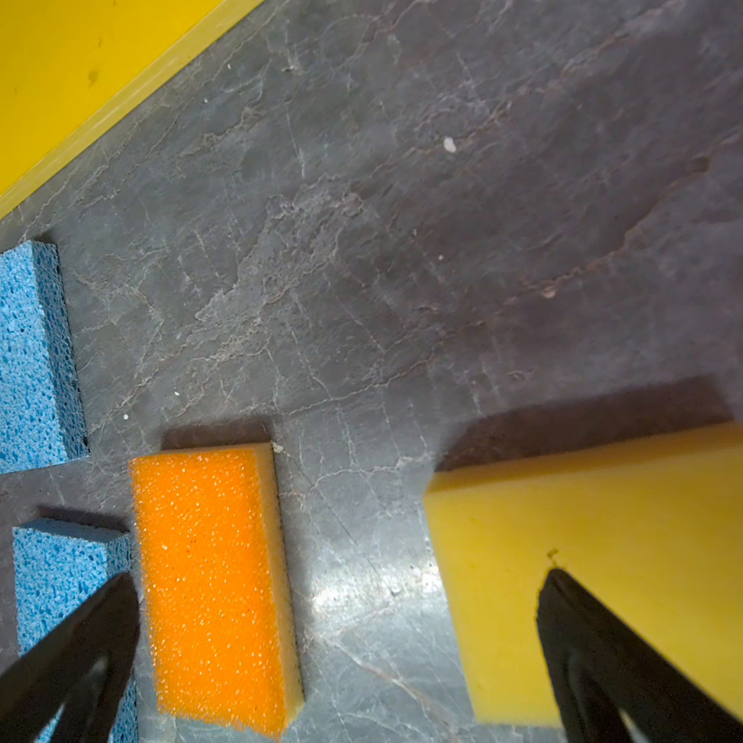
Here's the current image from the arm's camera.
### What sign is the orange sponge's horizontal offset from centre if leftward counts as positive, positive or negative?
Positive.

### When laying out callouts, which side of the orange sponge, left or right, is nearer the gripper?
Right.

